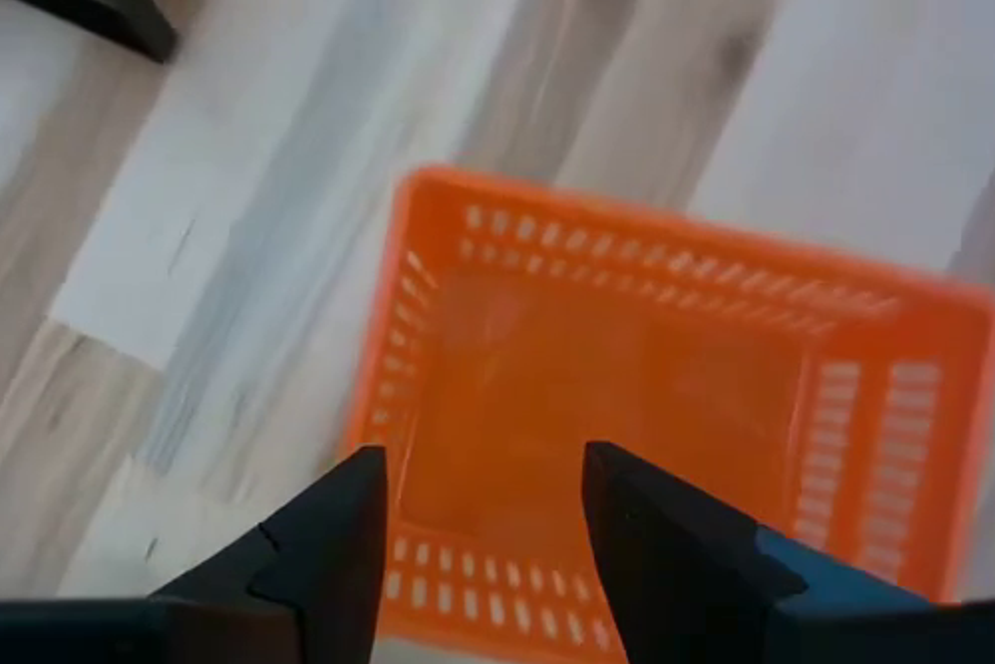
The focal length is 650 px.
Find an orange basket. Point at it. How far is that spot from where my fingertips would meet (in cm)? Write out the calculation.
Where the fingertips would meet: pixel (484, 475), depth: about 11.0 cm
Orange basket: pixel (780, 363), depth: about 21.4 cm
Ahead = object depth - fingertip depth = 21.4 - 11.0 = 10.4 cm
Right of the fingertips: about 10.8 cm
Down from the fingertips: about -1.8 cm
Straight-line distance = sqrt(ahead^2 + right^2 + down^2) = sqrt(10.4^2 + 10.8^2 + (-1.8)^2) = 15.1 cm
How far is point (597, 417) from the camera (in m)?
0.214
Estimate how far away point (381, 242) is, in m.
0.217
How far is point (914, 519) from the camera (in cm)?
16.7
